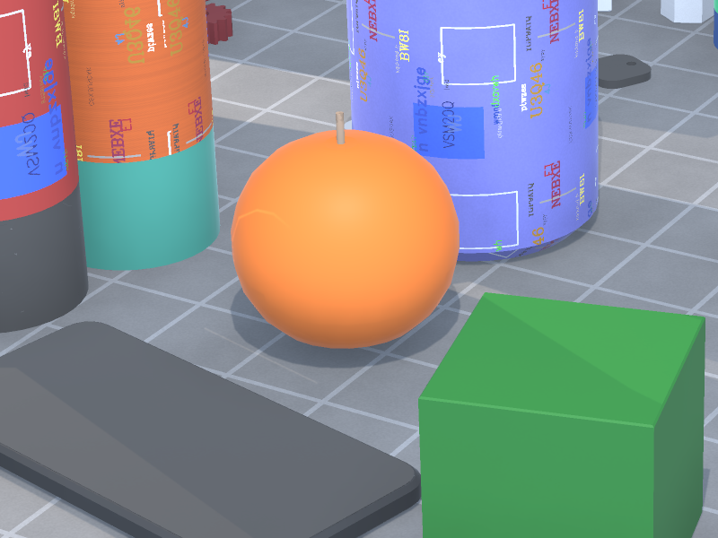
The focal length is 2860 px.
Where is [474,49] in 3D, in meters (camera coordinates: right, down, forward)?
(0.037, -0.071, 0.925)

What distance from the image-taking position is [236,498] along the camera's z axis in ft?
2.680

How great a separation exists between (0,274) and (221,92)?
0.676ft

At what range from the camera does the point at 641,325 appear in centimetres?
78.3

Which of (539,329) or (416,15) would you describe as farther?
(416,15)

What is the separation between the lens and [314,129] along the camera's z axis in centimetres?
107.1

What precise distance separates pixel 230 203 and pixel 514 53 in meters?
0.138

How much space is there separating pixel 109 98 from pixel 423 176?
11.7 centimetres

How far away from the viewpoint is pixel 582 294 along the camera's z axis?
941mm

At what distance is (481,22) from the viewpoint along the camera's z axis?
0.921 meters

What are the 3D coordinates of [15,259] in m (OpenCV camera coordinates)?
(-0.111, -0.003, 0.923)

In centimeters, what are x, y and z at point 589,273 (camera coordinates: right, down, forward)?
(7.7, 0.2, 95.4)

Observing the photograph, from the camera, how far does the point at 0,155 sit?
2.971 feet

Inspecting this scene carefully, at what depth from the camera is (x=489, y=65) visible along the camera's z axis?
0.928 meters

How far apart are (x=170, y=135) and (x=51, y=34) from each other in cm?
6.7

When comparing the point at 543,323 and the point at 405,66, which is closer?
the point at 543,323

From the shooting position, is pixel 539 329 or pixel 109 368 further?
pixel 109 368

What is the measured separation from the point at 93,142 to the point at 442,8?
0.413ft

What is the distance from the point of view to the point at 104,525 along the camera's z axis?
82.2cm

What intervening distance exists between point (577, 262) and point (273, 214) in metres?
0.130

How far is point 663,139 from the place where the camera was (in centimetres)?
105.0
